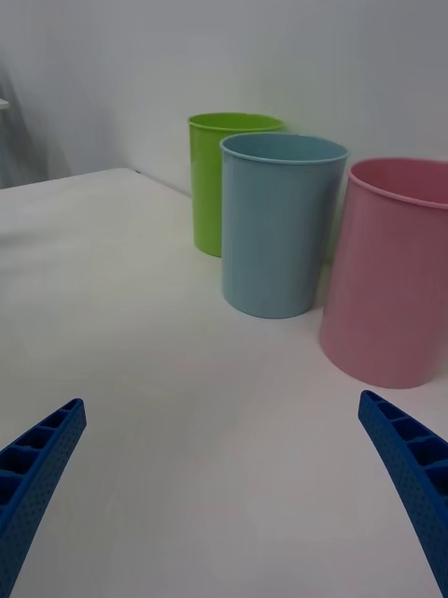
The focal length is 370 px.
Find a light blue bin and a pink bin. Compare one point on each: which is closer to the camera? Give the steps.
Light blue bin: at (278, 229), depth ≈ 45.6 cm
Pink bin: at (393, 281), depth ≈ 35.7 cm
Compare the depths: 35.7 < 45.6
Closer to the camera: pink bin
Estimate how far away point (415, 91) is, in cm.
47.2
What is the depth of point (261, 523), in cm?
30.4
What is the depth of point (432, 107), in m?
0.465
